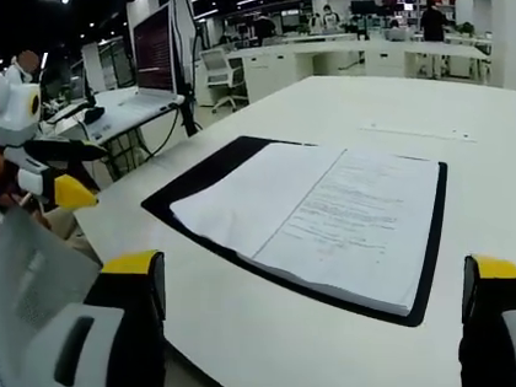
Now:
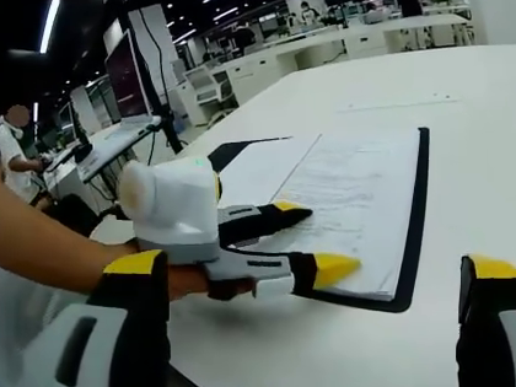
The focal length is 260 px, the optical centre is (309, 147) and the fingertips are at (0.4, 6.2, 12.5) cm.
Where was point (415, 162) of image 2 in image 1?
[434, 194]
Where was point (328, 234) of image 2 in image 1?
[353, 247]
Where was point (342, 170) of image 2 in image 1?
[367, 189]
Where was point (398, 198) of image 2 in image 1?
[418, 225]
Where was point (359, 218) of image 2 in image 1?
[382, 236]
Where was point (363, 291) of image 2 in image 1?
[383, 303]
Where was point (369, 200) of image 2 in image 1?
[392, 223]
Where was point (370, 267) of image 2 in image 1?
[391, 282]
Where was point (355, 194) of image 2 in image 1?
[380, 215]
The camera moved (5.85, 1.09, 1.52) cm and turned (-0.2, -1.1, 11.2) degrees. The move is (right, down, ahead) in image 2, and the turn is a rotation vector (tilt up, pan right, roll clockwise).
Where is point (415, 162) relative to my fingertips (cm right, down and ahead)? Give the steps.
Same point in image 1: (434, 194)
Lens distortion: too large to triangulate
Depth: about 32.7 cm
Right of the camera: about 14.3 cm
Down from the camera: about 2.1 cm
From the fingertips = (right, down, depth) - fingertips = (14.3, 2.1, 32.7) - (0.4, 6.2, 12.5) = (13.9, -4.1, 20.2) cm
Is that point where the fingertips would close? no
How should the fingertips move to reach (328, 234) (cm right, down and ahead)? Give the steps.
Same point in image 1: (353, 247)
Lens distortion: too large to triangulate
Depth: about 26.3 cm
Right of the camera: about 2.1 cm
Down from the camera: about 9.2 cm
From the fingertips = (right, down, depth) - fingertips = (2.1, 9.2, 26.3) - (0.4, 6.2, 12.5) = (1.7, 3.0, 13.8) cm
Is that point where the fingertips would close? no
